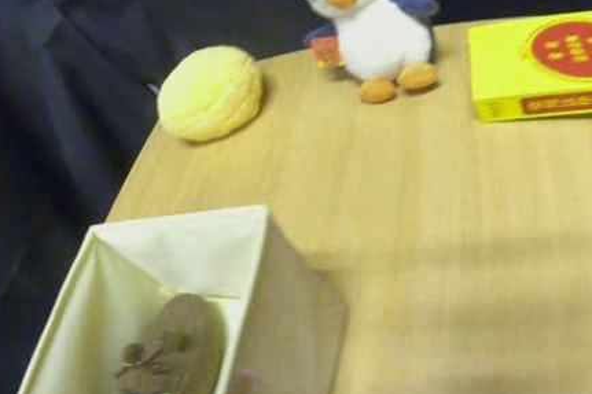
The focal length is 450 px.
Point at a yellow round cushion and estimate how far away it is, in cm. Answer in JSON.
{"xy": [210, 94], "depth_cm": 58.4}
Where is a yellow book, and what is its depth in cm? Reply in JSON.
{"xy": [578, 62], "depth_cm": 36.2}
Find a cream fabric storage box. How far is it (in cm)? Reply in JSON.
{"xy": [279, 350], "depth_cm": 28.2}
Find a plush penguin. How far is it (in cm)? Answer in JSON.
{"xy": [372, 28], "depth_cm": 47.8}
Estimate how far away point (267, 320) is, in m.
0.272
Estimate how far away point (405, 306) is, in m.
0.383
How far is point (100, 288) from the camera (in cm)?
38.8
